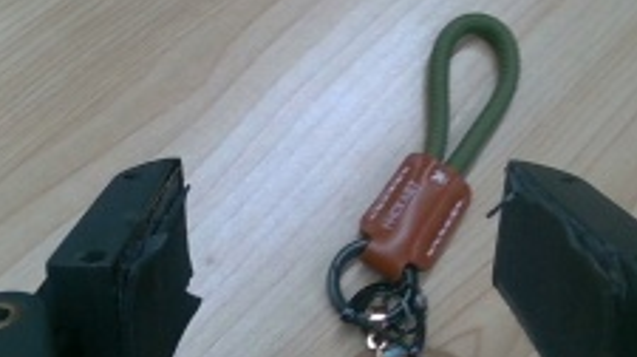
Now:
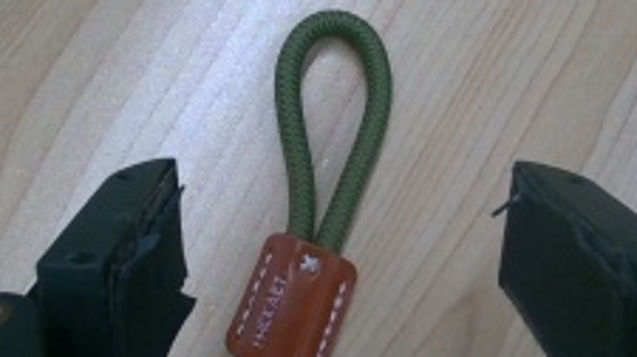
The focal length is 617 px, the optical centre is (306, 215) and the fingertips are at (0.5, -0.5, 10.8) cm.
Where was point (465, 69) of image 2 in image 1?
[575, 81]
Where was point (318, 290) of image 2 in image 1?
[441, 198]
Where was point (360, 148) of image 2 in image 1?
[486, 116]
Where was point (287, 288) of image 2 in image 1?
[418, 190]
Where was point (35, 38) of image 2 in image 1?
out of view
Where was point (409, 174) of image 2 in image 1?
[521, 143]
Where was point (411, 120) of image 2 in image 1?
[528, 106]
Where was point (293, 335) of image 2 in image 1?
[416, 226]
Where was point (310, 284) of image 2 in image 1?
[436, 193]
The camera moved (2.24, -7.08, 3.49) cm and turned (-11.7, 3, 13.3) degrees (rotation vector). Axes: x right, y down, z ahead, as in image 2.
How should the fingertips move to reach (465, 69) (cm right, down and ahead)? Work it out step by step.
In image 1: (575, 81)
Lens distortion: small
Corrected for the turn = (575, 81) rotated by (11.7, -3, -13.3) degrees = (502, -114)
Disparity in y = -114 − 69 = -183 px
Pixels from centre = -114 − 215 = -329 px
Depth = (focal length × move down − pixels from centre × move ahead) ÷ disparity = (617 × (-7.08) − (-329) × 3.49) ÷ (-183) = (-4368.36 − (-1148.21)) ÷ (-183) = -3220.15 ÷ (-183) = 17.6 cm
Right of the camera = (x − centre x) × depth ÷ focal length = (465 − 306) × 17.6 ÷ 617 = 4.5 cm
Down from the camera = (y − centre y) × depth ÷ focal length = (69 − 215) × 17.6 ÷ 617 = -4.2 cm
From the fingertips = (right, down, depth) − fingertips = (4.5, -4.2, 17.6) − (0.5, -0.5, 10.8) = (4.0, -3.7, 6.8) cm
If I closed now, would that point be between the fingertips? no
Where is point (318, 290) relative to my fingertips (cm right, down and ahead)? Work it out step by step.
In image 1: (441, 198)
Lens distortion: small
Corrected for the turn = (441, 198) rotated by (11.7, -3, -13.3) degrees = (389, 43)
Disparity in y = 43 − 290 = -247 px
Pixels from centre = 43 − 215 = -172 px
Depth = (focal length × move down − pixels from centre × move ahead) ÷ disparity = (617 × (-7.08) − (-172) × 3.49) ÷ (-247) = (-4368.36 − (-600.28)) ÷ (-247) = -3768.08 ÷ (-247) = 15.3 cm
Right of the camera = (x − centre x) × depth ÷ focal length = (318 − 306) × 15.3 ÷ 617 = 0.3 cm
Down from the camera = (y − centre y) × depth ÷ focal length = (290 − 215) × 15.3 ÷ 617 = 1.9 cm
From the fingertips = (right, down, depth) − fingertips = (0.3, 1.9, 15.3) − (0.5, -0.5, 10.8) = (-0.2, 2.4, 4.5) cm
If I closed now, would that point be between the fingertips? no
